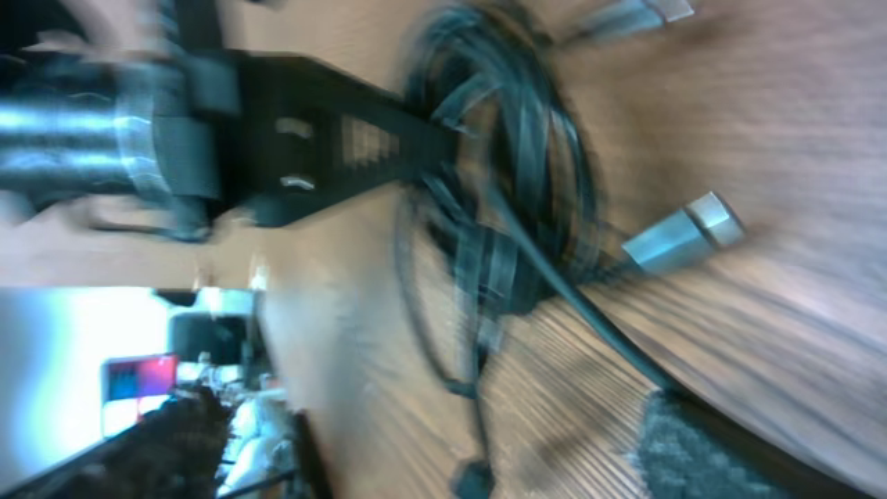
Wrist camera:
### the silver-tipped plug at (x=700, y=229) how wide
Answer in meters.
0.017 m

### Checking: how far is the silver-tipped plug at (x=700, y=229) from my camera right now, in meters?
0.131 m

